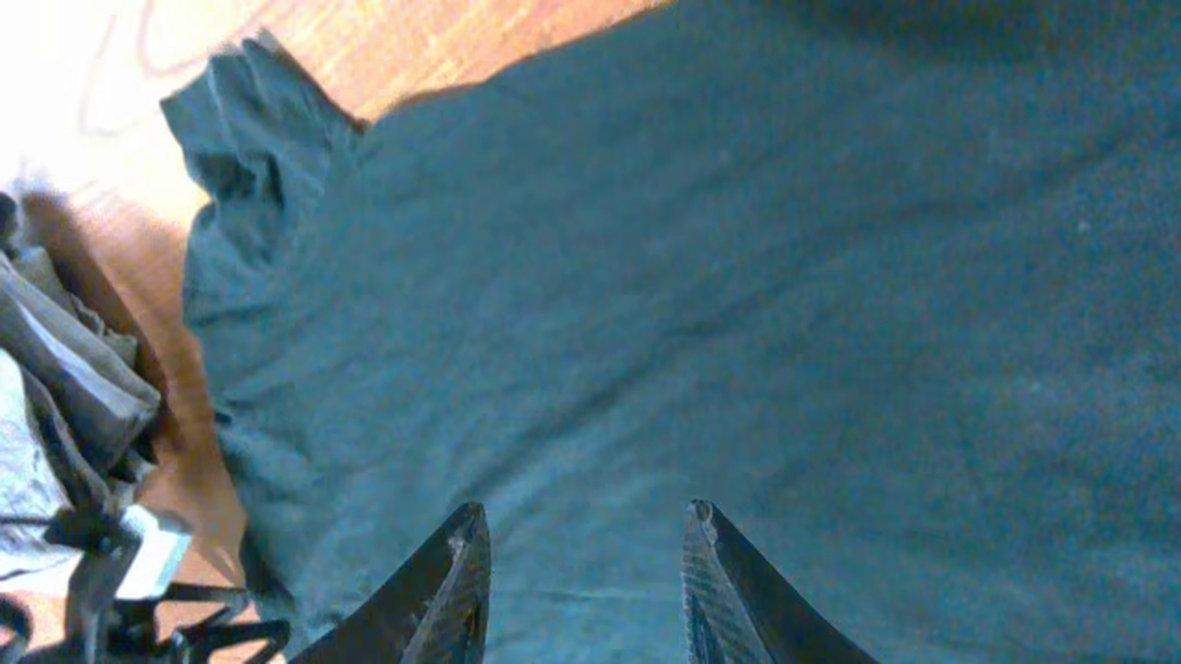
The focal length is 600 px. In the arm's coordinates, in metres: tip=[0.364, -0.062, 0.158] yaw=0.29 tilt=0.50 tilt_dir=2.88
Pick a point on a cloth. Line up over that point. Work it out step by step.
Cloth: pixel (748, 266)
Going straight down, the gripper lands at: (761, 350)
Offset right in the image ≈ -0.007 m
Offset up in the image ≈ 0.033 m
Image right, in the arm's axes = (cos(yaw), sin(yaw)) = (cos(0.29), sin(0.29)) = (0.958, 0.286)
Image up, in the arm's axes = (-sin(yaw), cos(yaw)) = (-0.286, 0.958)
Move = offset right × image right + offset up × image up = -0.007 × (0.958, 0.286) + 0.033 × (-0.286, 0.958) = (-0.016, 0.030) m
New position = tip + move = (0.364, -0.062) + (-0.016, 0.030) = (0.348, -0.032) m
Length of the move = √((-0.016)² + 0.030²) = 0.034 m
Lined up already (within 0.02 m)? 0.034 ≥ 0.02, so no
